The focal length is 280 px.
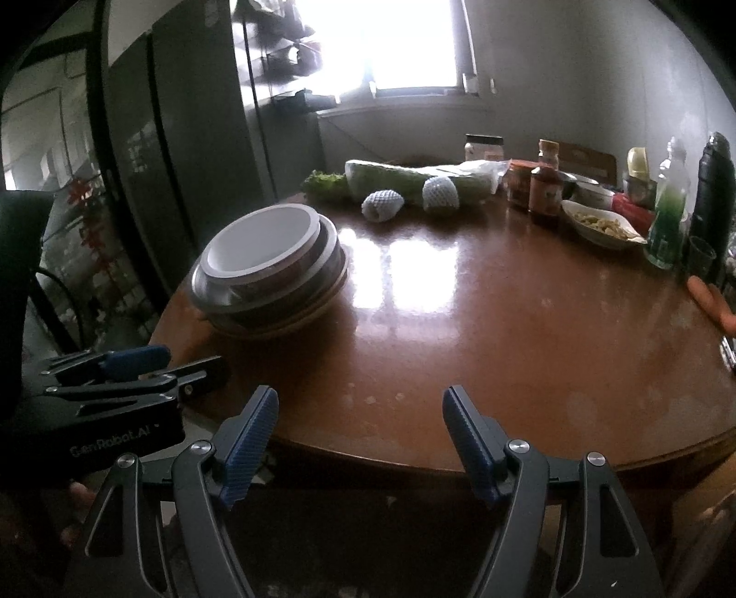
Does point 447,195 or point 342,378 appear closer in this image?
point 342,378

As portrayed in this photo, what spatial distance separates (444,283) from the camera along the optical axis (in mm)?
294

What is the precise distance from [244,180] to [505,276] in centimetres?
97.0

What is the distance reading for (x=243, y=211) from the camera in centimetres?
98.5

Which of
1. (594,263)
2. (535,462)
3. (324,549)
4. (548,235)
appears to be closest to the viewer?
(535,462)

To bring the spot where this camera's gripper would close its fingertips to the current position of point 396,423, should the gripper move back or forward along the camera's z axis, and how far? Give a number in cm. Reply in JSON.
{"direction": "forward", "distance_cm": 4.6}

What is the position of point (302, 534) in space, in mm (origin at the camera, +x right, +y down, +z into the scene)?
(-58, 210, 208)

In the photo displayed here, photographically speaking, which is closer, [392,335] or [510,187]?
[392,335]

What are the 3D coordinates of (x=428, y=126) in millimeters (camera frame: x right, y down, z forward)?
(332, -951, 1180)

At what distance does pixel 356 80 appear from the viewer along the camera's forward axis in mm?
1151

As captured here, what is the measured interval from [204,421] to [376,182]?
47.3 cm

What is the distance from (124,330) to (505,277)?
1819 millimetres

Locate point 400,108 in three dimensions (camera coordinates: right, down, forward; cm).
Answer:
(18.9, -104.5, 115.5)

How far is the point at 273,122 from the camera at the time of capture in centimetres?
89.1

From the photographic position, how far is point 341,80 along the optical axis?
116.2cm

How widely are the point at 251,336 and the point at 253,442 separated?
0.477ft

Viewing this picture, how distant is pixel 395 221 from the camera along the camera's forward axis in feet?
1.468

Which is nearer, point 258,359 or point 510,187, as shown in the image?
point 258,359

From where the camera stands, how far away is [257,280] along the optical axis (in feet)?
0.619

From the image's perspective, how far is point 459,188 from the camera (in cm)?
44.3

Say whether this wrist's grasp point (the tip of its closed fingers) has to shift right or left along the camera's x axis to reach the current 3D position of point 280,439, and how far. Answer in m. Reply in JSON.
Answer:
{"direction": "left", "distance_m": 0.057}

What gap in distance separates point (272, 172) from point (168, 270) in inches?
35.06

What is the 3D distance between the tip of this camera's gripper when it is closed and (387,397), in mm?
69

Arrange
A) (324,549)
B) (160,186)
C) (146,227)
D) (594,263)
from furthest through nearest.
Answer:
(146,227) → (160,186) → (594,263) → (324,549)

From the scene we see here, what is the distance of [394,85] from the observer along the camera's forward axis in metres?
1.156

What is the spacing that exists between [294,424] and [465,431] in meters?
0.130

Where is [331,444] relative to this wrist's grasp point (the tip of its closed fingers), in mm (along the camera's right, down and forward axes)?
(-22, 47, 39)
